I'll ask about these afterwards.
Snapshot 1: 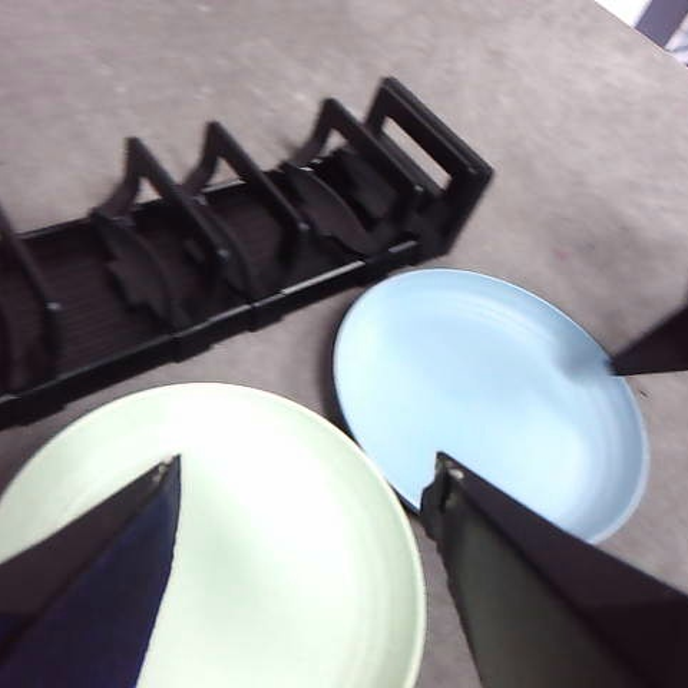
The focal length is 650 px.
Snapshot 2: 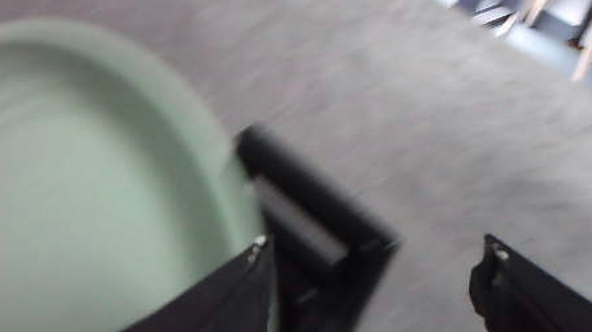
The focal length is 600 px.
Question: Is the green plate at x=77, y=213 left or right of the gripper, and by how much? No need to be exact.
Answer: left by 12 cm

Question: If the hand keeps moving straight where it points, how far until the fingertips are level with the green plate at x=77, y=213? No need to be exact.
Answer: about 10 cm

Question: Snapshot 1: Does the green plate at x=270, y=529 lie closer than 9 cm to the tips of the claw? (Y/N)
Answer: N

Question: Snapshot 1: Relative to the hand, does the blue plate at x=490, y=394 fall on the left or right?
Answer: right

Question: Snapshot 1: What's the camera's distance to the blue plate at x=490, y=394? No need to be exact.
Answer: about 43 cm

